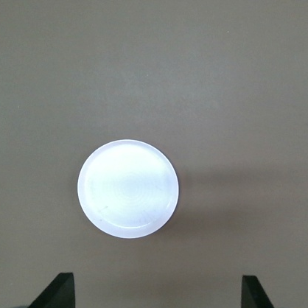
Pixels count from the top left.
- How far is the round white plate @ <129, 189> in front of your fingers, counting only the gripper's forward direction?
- The round white plate @ <129, 189>: 375 millimeters.
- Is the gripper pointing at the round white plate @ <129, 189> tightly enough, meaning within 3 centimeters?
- Nope
